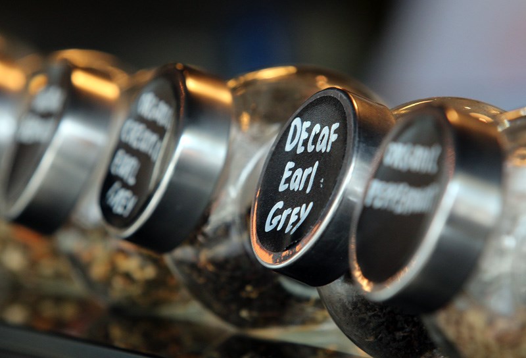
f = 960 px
[INFO] the black lid cap located at (427, 208) actual length (centimeters): 6.6
[INFO] length of the black circular label located at (402, 197) (centimeters): 5.9
